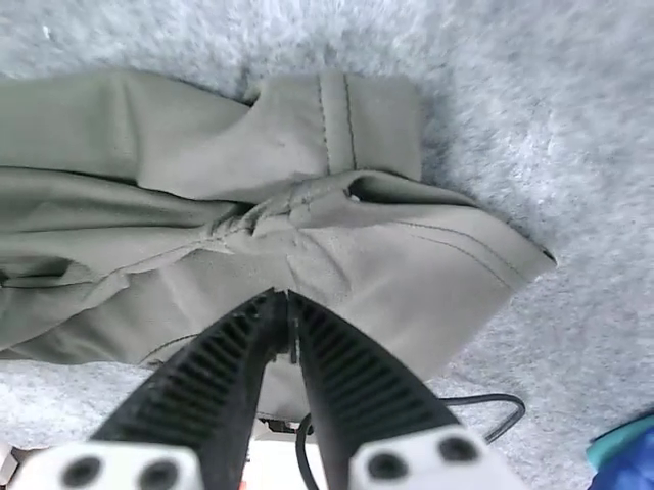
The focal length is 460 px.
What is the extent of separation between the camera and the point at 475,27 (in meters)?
0.130

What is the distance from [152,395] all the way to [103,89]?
0.095 m

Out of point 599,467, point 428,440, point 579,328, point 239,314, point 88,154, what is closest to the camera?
point 428,440

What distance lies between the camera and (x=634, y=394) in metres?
0.230

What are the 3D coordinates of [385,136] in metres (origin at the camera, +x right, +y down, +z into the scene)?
(0.018, -0.029, 0.129)

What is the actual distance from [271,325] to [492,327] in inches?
4.95

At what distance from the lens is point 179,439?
82mm

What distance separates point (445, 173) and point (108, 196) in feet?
0.368

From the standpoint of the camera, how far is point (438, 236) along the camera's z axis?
0.157m

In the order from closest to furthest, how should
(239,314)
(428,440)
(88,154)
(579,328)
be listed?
(428,440), (239,314), (88,154), (579,328)

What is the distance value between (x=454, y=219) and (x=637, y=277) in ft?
0.284

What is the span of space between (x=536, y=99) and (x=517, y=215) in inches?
1.66

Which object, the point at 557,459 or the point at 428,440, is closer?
the point at 428,440

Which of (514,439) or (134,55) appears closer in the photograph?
(134,55)

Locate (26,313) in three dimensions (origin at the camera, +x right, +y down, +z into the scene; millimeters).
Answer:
(-122, 31, 193)

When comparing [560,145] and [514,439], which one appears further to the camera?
[514,439]

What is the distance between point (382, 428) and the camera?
3.33 inches

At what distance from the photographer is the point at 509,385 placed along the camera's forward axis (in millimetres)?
233

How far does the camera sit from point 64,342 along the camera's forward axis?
0.213 metres

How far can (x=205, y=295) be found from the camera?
0.189 metres

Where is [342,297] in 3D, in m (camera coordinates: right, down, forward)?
(0.009, 0.023, 0.181)

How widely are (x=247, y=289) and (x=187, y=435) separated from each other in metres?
0.105

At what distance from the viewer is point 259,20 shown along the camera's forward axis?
0.425 feet
